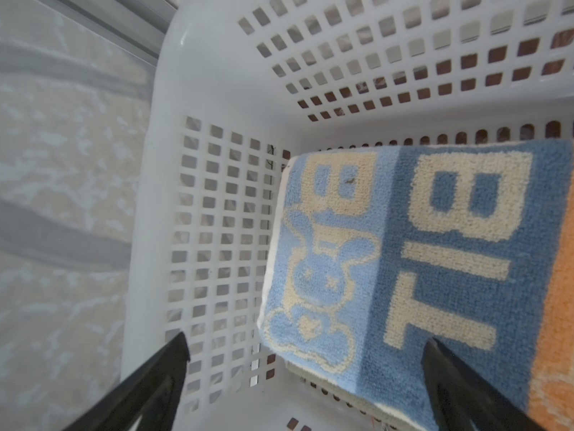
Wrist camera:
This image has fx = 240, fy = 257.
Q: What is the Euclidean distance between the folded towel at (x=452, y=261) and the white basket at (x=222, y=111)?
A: 148 mm
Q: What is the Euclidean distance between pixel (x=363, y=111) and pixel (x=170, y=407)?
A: 169 mm
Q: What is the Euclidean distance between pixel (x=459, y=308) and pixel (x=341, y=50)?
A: 128 mm
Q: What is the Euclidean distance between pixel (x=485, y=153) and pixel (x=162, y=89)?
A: 163 mm
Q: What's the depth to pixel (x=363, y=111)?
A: 154 mm
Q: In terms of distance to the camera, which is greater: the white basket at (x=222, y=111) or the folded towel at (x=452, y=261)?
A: the white basket
